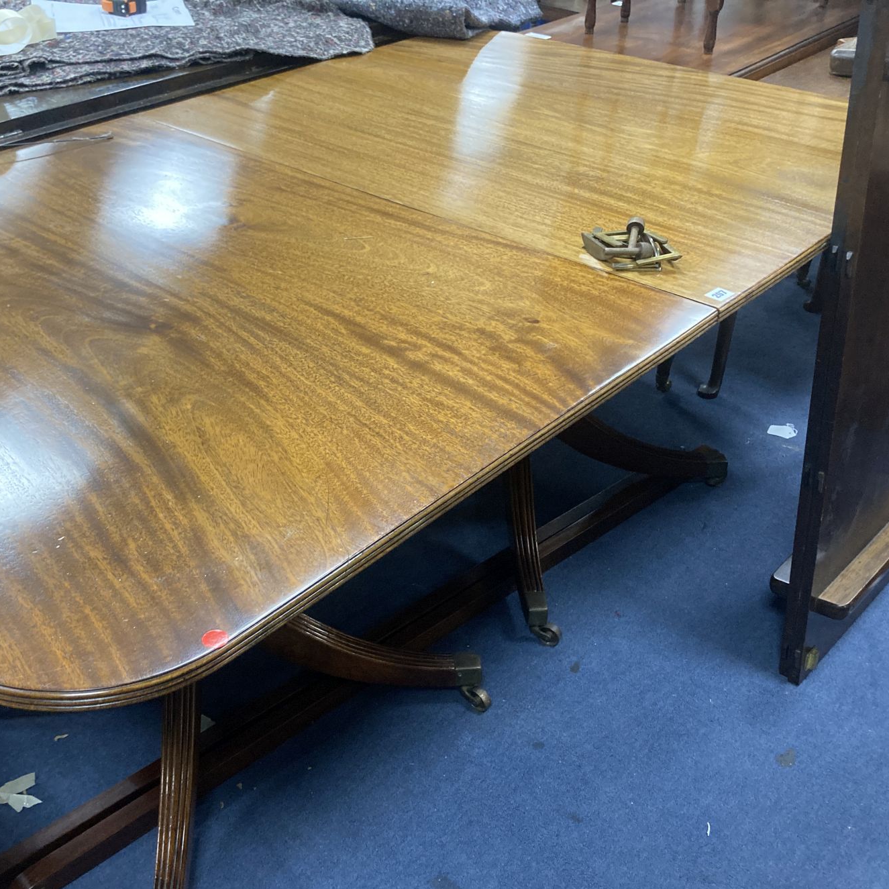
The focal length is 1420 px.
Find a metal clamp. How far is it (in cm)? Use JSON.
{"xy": [629, 247], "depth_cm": 189.5}
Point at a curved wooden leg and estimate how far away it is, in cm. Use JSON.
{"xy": [177, 824], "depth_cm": 208.4}
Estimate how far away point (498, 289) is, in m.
1.865
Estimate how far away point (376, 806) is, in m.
2.203
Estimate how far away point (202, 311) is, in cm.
186.0
